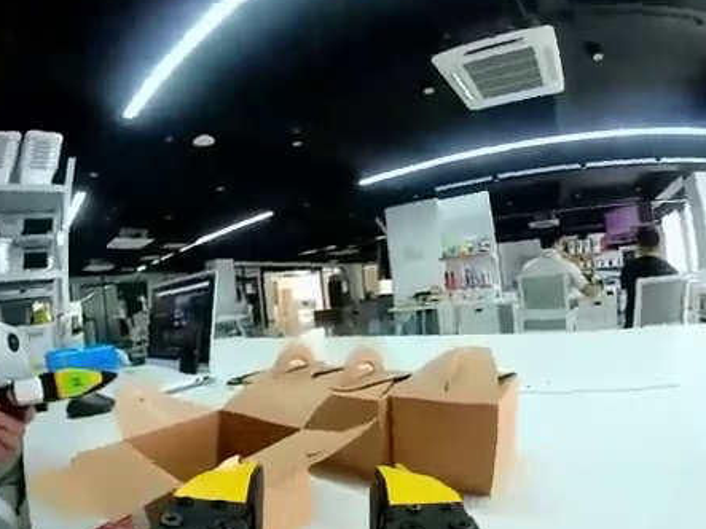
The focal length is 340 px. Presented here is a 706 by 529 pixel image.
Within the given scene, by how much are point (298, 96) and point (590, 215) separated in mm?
4891

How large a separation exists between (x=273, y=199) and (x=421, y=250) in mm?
2299

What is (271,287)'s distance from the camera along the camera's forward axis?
197.30 inches

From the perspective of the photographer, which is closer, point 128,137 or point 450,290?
point 128,137

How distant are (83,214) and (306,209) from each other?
136.62 inches

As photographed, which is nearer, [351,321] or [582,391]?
[582,391]

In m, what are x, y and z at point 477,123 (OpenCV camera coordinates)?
(1.298, -1.482, 3.114)

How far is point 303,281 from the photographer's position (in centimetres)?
516.9

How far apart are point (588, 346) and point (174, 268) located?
5762 millimetres

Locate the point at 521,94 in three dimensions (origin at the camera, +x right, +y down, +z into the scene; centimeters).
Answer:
(140.0, -142.6, 226.5)

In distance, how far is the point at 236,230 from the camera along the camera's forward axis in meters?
5.187

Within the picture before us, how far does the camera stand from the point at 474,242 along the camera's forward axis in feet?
12.920

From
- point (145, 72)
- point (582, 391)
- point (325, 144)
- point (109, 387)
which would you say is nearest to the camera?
point (582, 391)

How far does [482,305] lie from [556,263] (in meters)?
1.008

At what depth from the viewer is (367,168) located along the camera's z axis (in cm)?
415.1

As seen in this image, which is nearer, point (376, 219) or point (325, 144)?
point (325, 144)

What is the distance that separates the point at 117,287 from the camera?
187.55 inches

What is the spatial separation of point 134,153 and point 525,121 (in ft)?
13.348

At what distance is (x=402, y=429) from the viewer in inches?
10.18

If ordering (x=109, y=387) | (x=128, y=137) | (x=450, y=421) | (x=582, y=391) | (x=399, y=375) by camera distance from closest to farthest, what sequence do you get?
(x=450, y=421) → (x=399, y=375) → (x=582, y=391) → (x=109, y=387) → (x=128, y=137)

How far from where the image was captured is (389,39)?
2.013 metres

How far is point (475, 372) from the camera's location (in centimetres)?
26.1

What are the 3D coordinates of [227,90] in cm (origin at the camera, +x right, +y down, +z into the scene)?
(-97.9, -148.5, 238.7)
